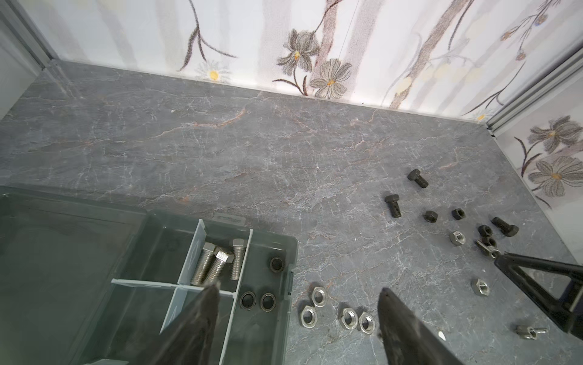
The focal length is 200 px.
1. To bring the small black nut at (430, 216) toward the silver screw at (205, 259), should the gripper drag it rightward in the image?
no
2. Which way should I push the silver screw at (205, 259) to get it closer to the small black nut at (430, 216): left or right, from the camera's view?
right
3. Subtracting the camera distance of the silver screw at (205, 259) from that of the small black nut at (430, 216), is the result positive or negative?
positive
4. Suppose a radar at the camera lens pinged once. Would the echo off the silver screw at (205, 259) arrive after the echo off the small black nut at (430, 216)?
no
